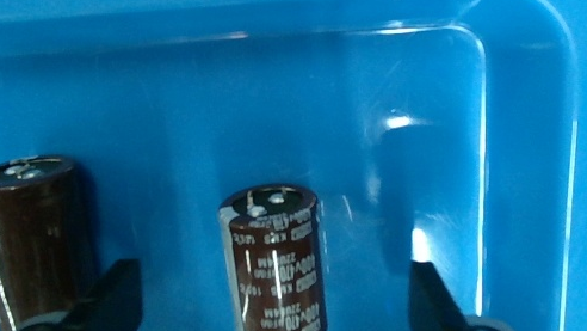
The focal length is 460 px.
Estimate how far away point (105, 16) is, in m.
0.119
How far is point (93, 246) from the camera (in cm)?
16.5
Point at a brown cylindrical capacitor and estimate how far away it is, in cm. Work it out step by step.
Pixel: (273, 275)
Endpoints: (234, 280), (321, 266)
Size in the image = √((321 − 234)² + (280 − 266)²) = 88 px
Actual size ≈ 2.6 cm
Depth = focal length × actual size ÷ size in the image = 460 × 2.6 ÷ 88 = 13.6 cm
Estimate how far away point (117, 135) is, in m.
0.155
